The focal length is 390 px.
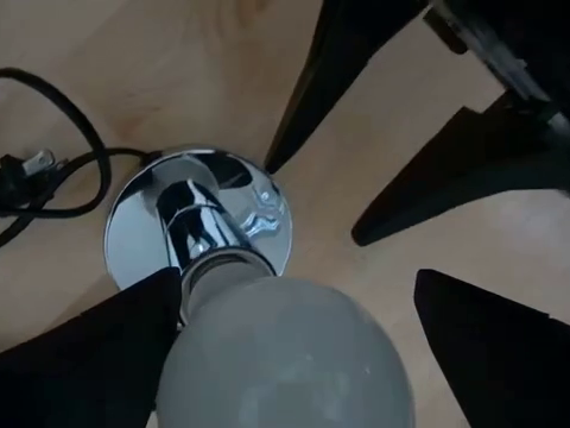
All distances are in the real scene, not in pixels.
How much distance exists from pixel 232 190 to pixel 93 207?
70mm

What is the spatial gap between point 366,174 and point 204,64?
0.372ft

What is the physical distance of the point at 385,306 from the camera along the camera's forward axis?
10.64 inches

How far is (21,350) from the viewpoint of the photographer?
59mm

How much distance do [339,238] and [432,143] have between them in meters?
0.096

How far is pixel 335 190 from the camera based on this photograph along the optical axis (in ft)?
0.770

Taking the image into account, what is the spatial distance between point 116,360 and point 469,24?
135 mm

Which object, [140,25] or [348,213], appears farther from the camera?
[348,213]

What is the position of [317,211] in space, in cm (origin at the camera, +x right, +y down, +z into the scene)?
(1.9, -0.2, 23.4)

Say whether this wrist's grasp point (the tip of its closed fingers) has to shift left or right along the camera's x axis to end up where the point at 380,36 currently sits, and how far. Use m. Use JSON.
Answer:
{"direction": "right", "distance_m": 0.024}

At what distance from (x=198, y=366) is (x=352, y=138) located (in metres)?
0.180

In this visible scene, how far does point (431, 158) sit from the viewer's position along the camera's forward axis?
6.20 inches

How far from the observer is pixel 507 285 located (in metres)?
0.307

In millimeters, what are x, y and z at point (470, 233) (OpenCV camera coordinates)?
(131, 14, 280)

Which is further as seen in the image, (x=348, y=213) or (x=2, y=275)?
(x=348, y=213)

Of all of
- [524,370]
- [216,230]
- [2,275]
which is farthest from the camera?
[2,275]

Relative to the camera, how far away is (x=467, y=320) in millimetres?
86

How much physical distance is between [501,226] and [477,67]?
11.5 cm

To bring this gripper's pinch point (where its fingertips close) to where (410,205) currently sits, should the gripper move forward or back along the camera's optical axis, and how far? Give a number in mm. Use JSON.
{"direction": "forward", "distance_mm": 42}

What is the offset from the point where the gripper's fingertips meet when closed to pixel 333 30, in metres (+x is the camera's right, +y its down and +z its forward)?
(0.011, -0.074, 0.007)

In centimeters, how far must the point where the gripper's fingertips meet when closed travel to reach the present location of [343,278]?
14.9

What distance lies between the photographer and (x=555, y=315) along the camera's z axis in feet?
1.103

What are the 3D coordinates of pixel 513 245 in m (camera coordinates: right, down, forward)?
(0.171, 0.024, 0.298)

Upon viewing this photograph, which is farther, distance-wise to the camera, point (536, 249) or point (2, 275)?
point (536, 249)

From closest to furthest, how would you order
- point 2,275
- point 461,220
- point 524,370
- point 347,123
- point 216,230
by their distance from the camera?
1. point 524,370
2. point 216,230
3. point 2,275
4. point 347,123
5. point 461,220

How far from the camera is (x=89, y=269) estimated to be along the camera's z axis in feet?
0.645

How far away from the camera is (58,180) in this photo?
17.5 cm
